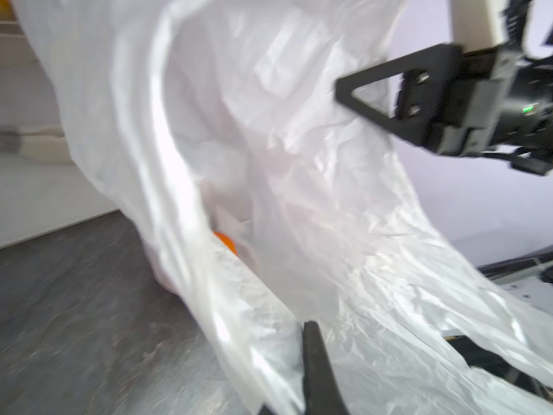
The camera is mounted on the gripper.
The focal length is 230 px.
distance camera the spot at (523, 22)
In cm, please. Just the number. 14.3
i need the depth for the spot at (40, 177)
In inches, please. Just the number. 10.0
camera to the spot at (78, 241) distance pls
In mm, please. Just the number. 251
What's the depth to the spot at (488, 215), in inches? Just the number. 21.0
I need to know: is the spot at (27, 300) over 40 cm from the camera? nope
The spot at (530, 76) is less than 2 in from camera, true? nope
